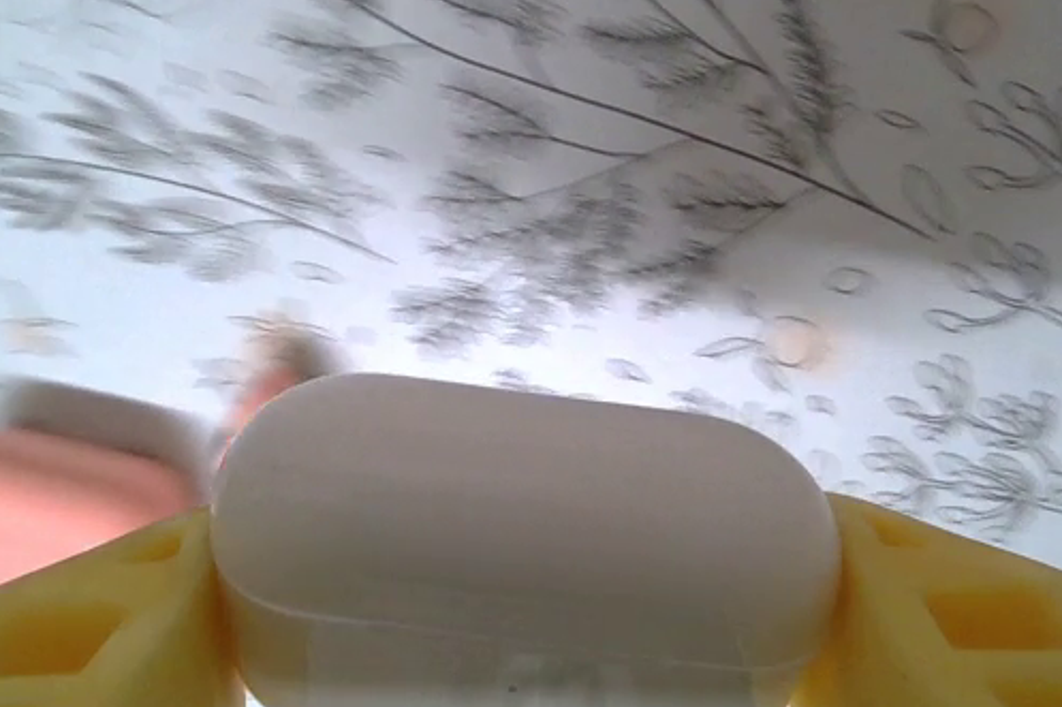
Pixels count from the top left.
<question>Estimate the lid located at (550, 524)'s real width, not how big it looks in the image.</question>
<answer>2.1 centimetres</answer>
<question>What is the longest dimension of the lid located at (550, 524)?</question>
<answer>5.5 centimetres</answer>
